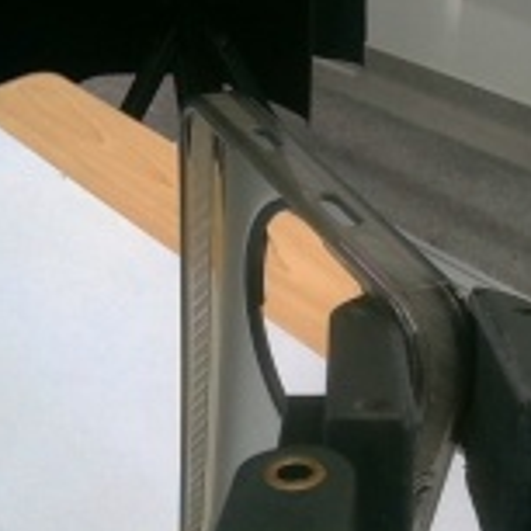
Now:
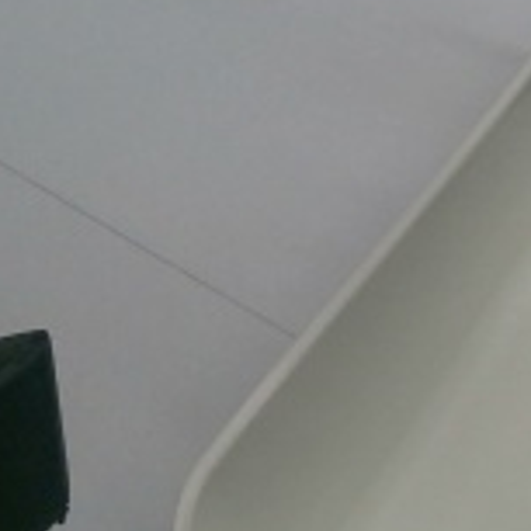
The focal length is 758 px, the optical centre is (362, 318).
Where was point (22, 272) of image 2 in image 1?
out of view
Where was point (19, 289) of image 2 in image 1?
out of view
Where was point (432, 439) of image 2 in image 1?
out of view
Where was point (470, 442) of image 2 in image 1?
out of view
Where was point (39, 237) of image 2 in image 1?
out of view
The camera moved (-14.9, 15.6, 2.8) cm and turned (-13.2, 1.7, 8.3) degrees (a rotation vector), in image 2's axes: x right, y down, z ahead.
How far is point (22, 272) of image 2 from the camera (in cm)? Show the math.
Same point in image 1: out of view, so can't triangulate
Depth by eye ≈ 27.1 cm
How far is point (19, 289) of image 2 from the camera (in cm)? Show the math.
Same point in image 1: out of view, so can't triangulate
Depth by eye ≈ 26.7 cm
